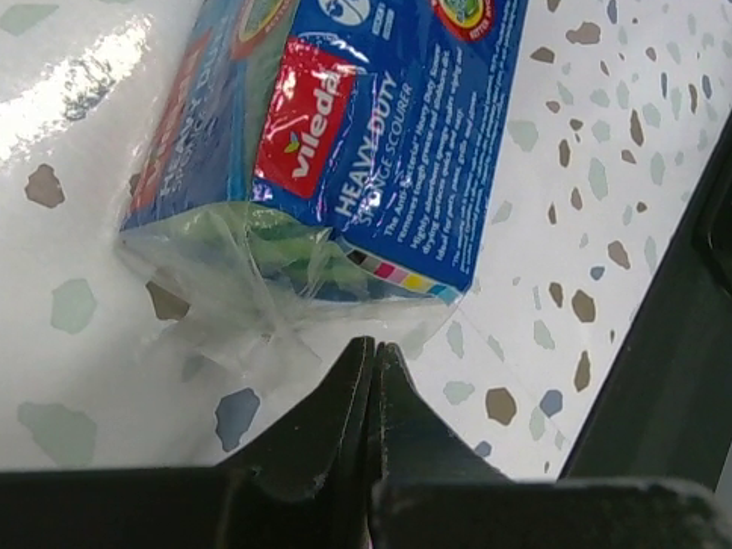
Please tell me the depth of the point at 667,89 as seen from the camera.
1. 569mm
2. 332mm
2
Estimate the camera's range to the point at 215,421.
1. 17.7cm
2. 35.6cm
1
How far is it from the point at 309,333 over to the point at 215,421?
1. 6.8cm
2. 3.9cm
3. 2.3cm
2
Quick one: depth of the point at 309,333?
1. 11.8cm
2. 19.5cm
2
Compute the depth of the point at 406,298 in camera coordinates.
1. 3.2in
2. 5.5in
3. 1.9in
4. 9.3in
2
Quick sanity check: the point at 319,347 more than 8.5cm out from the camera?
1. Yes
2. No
1
